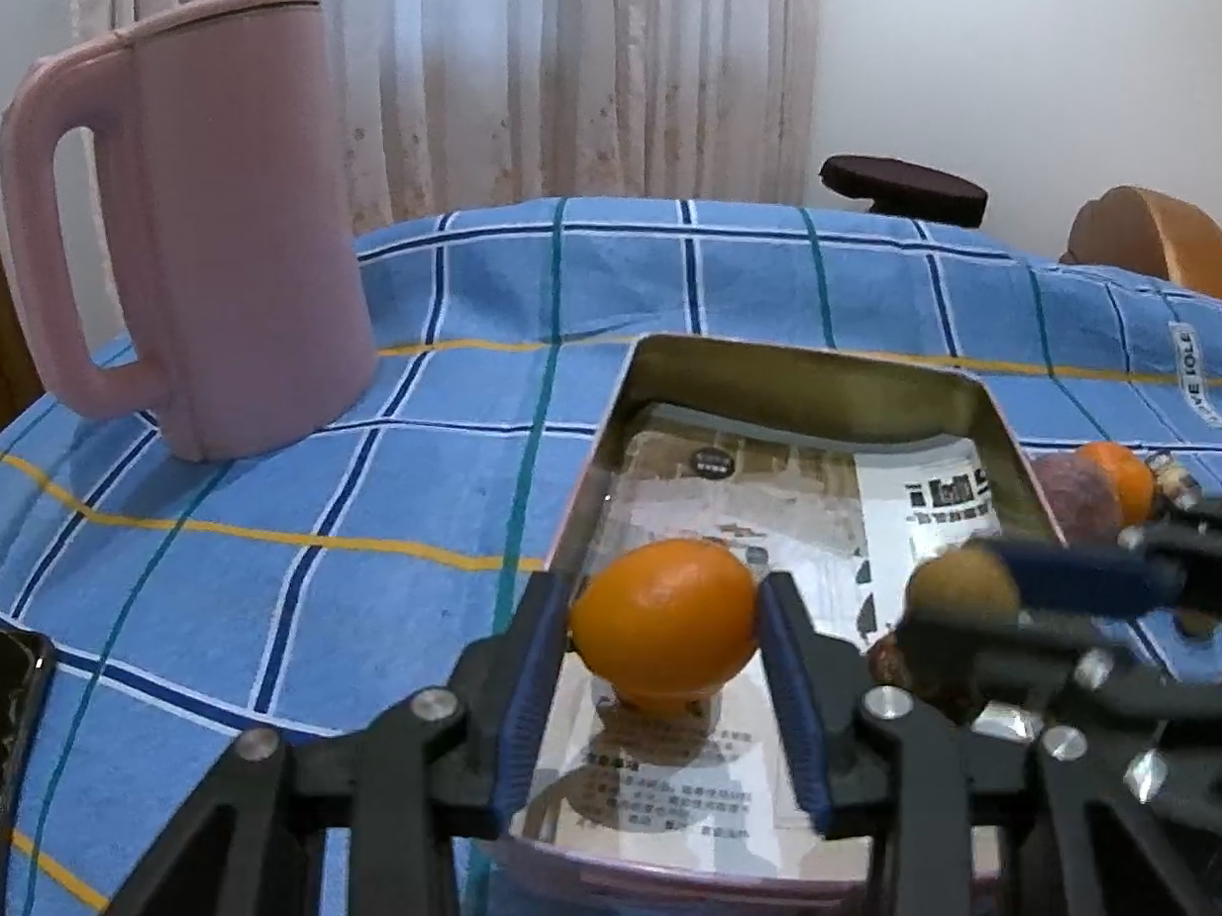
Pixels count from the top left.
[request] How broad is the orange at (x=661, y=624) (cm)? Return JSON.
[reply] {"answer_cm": 3.7}
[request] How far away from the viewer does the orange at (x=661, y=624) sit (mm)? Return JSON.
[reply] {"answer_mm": 113}
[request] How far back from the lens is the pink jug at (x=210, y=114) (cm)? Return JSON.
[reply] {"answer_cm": 17.0}
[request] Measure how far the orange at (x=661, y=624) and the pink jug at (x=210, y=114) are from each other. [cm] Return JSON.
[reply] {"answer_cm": 25.6}
